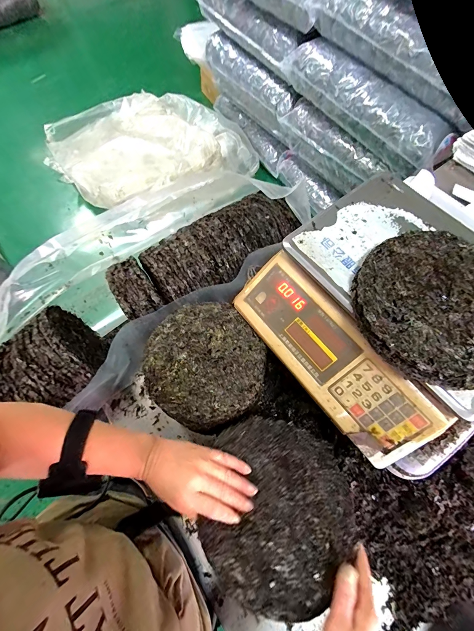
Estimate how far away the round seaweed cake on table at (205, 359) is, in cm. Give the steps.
Endpoints: (205, 303), (205, 433)
Real span ≈ 21.4 cm
Apparent span = 433 − 303 = 130 px
Focal length ≈ 280 px
Distance = focal length × real span ÷ apparent span = 280 × 21.4 ÷ 130 = 46.1 cm
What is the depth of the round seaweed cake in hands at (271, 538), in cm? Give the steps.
Endpoints: (274, 419), (275, 621)
Real span ≈ 25.5 cm
Apparent span = √((275 − 274)² + (621 − 419)²) = 202 px
Distance = focal length × real span ÷ apparent span = 280 × 25.5 ÷ 202 = 35.3 cm
